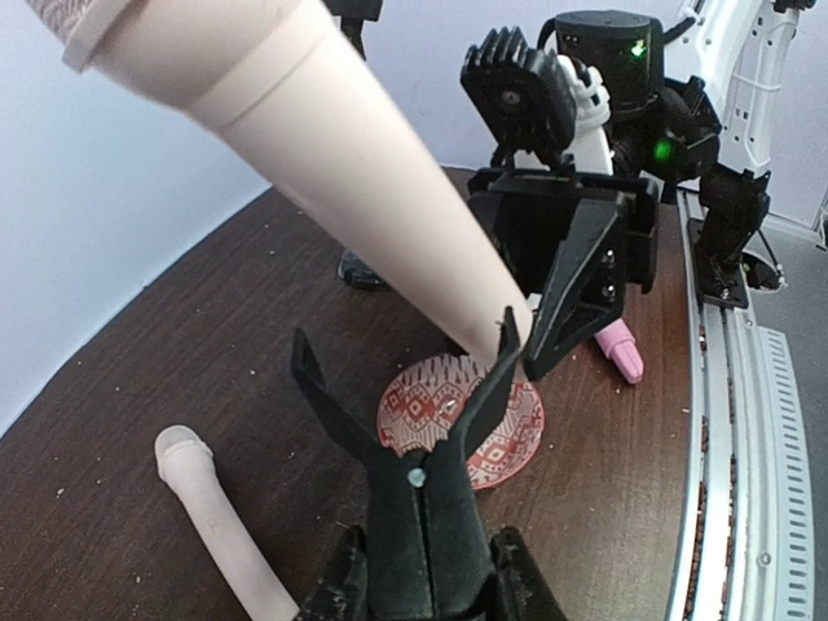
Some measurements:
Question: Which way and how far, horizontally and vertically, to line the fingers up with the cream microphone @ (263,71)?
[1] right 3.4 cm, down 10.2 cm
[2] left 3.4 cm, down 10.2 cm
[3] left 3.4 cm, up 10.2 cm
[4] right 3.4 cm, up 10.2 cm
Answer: [3]

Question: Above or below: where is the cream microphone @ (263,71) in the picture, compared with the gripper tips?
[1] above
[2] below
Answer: [1]

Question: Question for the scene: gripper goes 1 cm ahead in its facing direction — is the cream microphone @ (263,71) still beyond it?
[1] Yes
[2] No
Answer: [1]

